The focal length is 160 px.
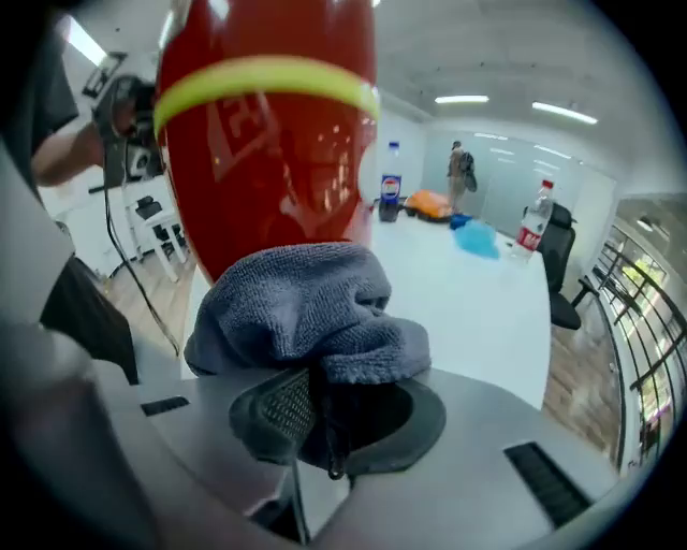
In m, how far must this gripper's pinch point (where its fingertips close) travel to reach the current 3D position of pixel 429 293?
0.183

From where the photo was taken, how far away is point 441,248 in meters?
0.350

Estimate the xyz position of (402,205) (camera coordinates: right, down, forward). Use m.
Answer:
(0.235, -0.260, 0.579)

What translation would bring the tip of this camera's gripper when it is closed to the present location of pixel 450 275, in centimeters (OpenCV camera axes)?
(20.3, -4.8, 15.2)

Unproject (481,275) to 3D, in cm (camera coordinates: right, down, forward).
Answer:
(27.1, 0.5, 25.6)

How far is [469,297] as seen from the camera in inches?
8.28

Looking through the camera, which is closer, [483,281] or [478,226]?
[483,281]

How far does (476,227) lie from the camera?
0.381m

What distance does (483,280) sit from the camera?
0.241 m

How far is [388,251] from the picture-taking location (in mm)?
334

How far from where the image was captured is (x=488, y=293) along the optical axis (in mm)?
211

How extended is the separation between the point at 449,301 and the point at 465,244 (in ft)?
0.824

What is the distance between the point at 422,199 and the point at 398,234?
0.240 metres

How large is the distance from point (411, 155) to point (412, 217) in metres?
5.026

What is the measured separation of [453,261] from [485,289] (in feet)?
0.310

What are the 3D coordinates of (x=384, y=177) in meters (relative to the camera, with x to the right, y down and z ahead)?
(0.123, -0.269, 0.412)

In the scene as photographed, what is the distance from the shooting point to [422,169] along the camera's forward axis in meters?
4.288

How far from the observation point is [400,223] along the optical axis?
1.598 ft

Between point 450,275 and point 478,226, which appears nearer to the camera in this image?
point 450,275

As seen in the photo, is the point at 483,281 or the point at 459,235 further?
the point at 459,235

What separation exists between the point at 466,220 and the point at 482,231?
0.378 feet

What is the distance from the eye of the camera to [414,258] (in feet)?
1.019

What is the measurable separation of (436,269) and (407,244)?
0.107 m
